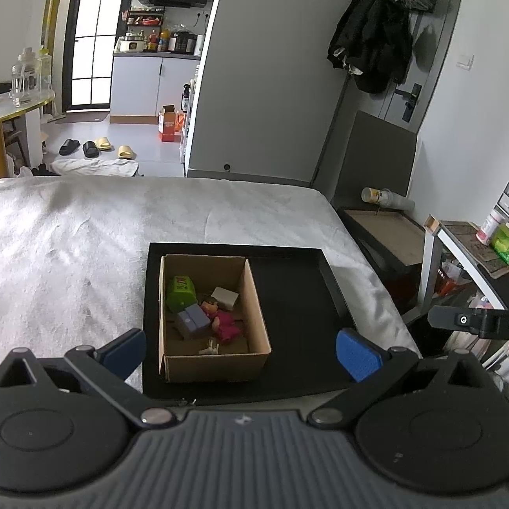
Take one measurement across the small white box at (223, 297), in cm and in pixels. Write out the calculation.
Real size ~ 4.6 cm
Edges: (212, 293), (235, 303)
Apparent size = sqrt((235 - 212)**2 + (303 - 293)**2) = 25 px
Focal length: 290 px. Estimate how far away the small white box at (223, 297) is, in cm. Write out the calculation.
Distance = focal length * real size / apparent size = 290 * 4.6 / 25 = 53.4 cm
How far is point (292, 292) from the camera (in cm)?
62.9
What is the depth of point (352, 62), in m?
1.20
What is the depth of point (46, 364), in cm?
7.7
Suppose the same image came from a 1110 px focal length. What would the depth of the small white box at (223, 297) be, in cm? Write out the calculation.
Distance = focal length * real size / apparent size = 1110 * 4.6 / 25 = 204.2 cm
